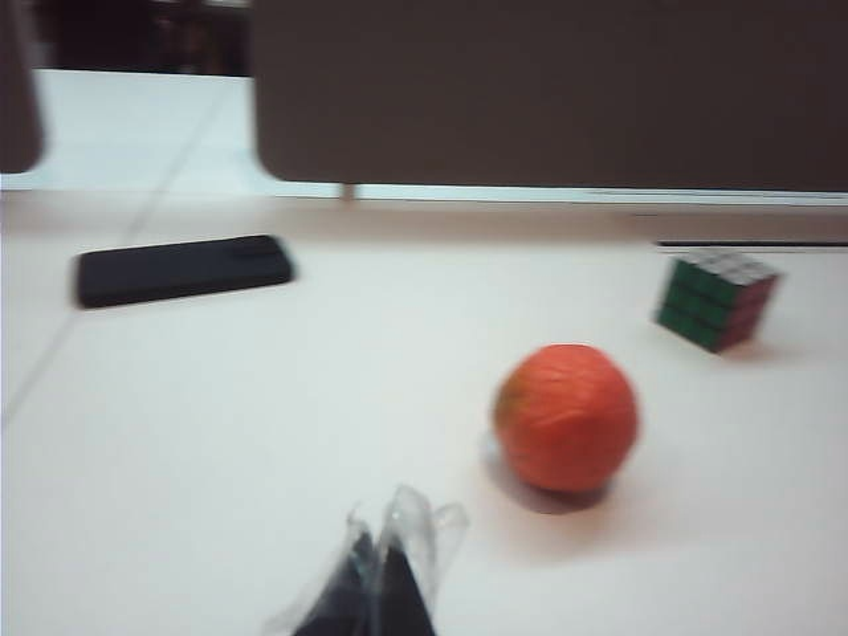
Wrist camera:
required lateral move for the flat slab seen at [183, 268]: left
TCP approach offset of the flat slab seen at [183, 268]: 377 millimeters
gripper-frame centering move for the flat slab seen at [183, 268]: left 196 millimeters; down 119 millimeters
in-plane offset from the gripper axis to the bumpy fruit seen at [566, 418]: right 68 millimeters; down 96 millimeters
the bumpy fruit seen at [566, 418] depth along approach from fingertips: 158 millimeters
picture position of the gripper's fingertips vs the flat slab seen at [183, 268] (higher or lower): lower
